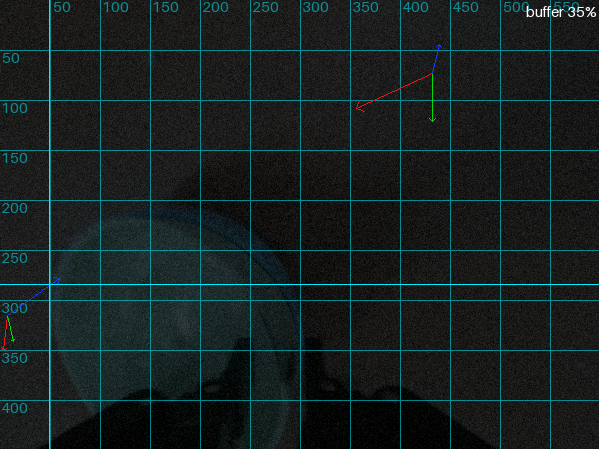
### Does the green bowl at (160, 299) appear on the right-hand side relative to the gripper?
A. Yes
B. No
B. No

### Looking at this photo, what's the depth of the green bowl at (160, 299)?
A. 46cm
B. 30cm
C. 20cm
C. 20cm

